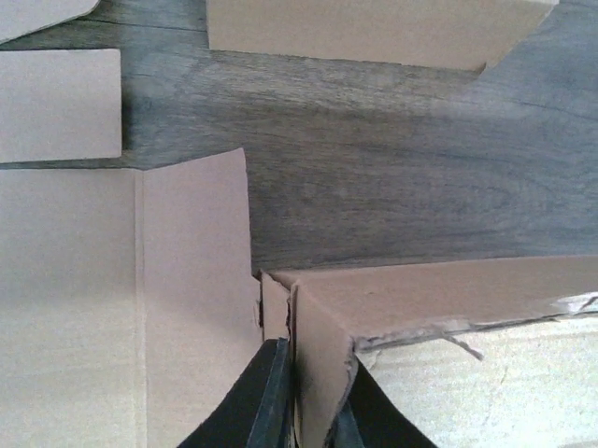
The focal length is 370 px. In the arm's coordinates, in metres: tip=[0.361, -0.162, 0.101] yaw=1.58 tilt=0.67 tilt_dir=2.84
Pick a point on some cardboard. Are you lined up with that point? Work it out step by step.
Cardboard: at (59, 95)
Going straight down, the gripper lands at: (305, 360)
Offset right in the image ≈ -0.102 m
Offset up in the image ≈ 0.114 m
Image right, in the arm's axes = (cos(yaw), sin(yaw)) = (cos(1.58), sin(1.58)) = (-0.009, 1.000)
Image up, in the arm's axes = (-sin(yaw), cos(yaw)) = (-1.000, -0.009)
Move = offset right × image right + offset up × image up = -0.102 × (-0.009, 1.000) + 0.114 × (-1.000, -0.009) = (-0.113, -0.103) m
Goal = tip + move = (0.361, -0.162) + (-0.113, -0.103) = (0.248, -0.265) m
Distance to move = √((-0.113)² + (-0.103)²) = 0.153 m
Lined up (within 0.02 m)? 0.153 ≥ 0.02, so no
